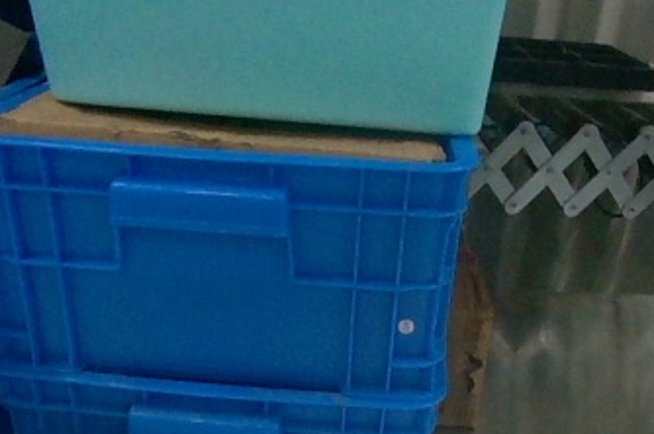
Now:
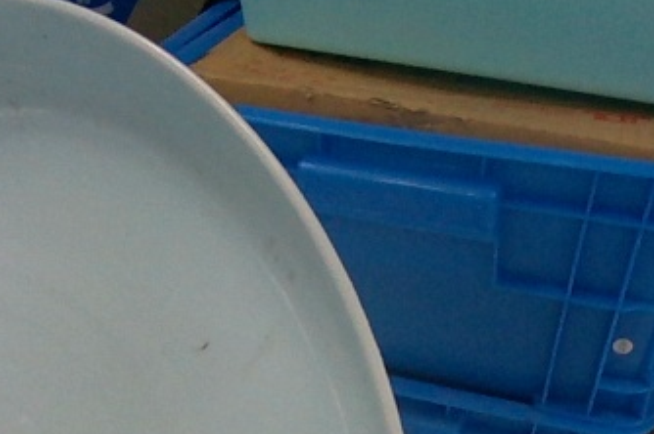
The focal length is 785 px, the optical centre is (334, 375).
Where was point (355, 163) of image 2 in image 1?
[161, 180]
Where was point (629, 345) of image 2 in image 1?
[411, 324]
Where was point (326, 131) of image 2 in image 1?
[133, 154]
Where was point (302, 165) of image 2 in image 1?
[113, 184]
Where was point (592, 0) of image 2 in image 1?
[342, 49]
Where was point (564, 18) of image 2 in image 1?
[323, 64]
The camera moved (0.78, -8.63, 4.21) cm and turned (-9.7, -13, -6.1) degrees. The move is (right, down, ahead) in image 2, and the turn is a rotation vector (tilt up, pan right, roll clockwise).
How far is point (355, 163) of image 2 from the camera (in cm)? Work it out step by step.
In image 1: (161, 180)
Lens distortion: small
Without the rotation = (161, 180) rotated by (9.7, 13, 6.1) degrees = (367, 28)
Parallax in y = 28 - 163 = -135 px
Pixels from centre = 28 - 375 = -347 px
Depth = (focal length · move down - pixels from centre · move ahead) / parallax = (785 · (-8.63) - (-347) · 4.21) / (-135) = (-6774.55 - (-1460.87)) / (-135) = -5313.68 / (-135) = 39.4 cm
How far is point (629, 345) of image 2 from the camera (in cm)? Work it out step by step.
In image 1: (411, 324)
Lens distortion: small
Without the rotation = (411, 324) rotated by (9.7, 13, 6.1) degrees = (616, 200)
Parallax in y = 200 - 345 = -145 px
Pixels from centre = 200 - 375 = -175 px
Depth = (focal length · move down - pixels from centre · move ahead) / parallax = (785 · (-8.63) - (-175) · 4.21) / (-145) = (-6774.55 - (-736.75)) / (-145) = -6037.8 / (-145) = 41.6 cm
